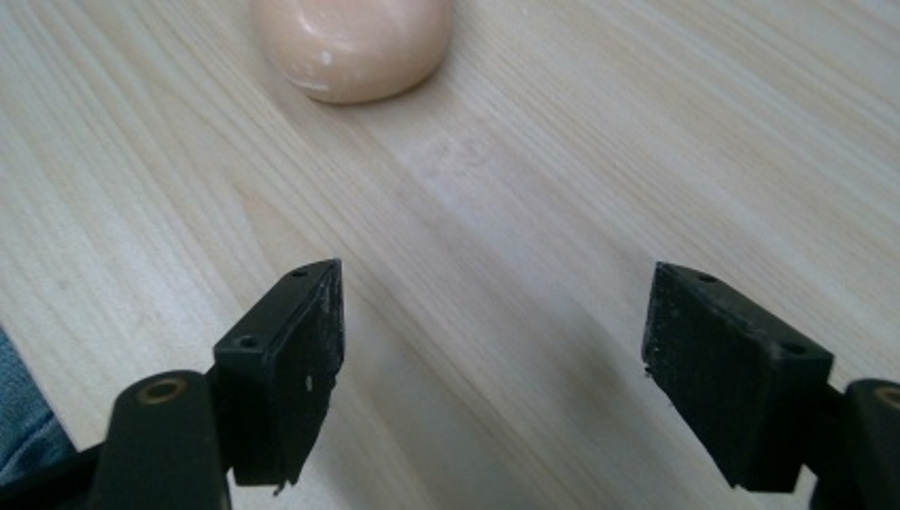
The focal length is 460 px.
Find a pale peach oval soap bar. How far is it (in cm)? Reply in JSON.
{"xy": [355, 47], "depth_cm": 12.0}
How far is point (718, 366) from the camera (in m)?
0.07
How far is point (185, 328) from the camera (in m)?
0.12
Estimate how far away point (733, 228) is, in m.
0.13
